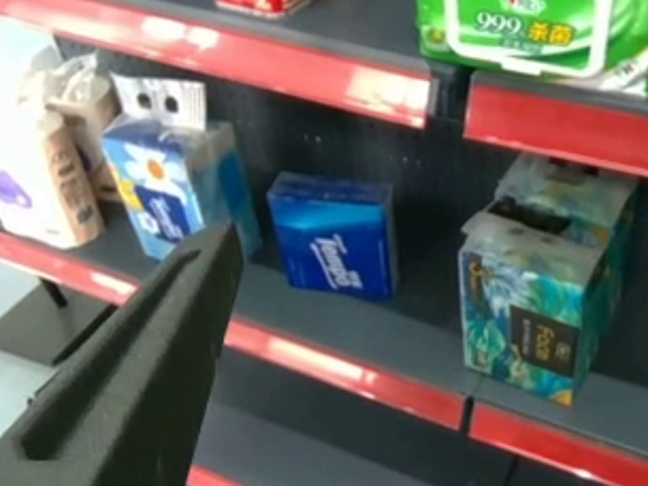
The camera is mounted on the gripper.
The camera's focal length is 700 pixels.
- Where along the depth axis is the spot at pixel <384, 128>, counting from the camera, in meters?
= 0.963
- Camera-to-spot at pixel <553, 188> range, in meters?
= 0.713
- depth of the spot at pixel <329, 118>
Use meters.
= 1.006
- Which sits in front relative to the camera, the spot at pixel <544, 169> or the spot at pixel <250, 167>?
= spot at pixel <544, 169>
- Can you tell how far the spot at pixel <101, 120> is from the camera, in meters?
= 0.978
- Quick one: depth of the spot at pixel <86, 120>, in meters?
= 0.977
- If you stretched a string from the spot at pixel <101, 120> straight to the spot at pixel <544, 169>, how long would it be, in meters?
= 0.572
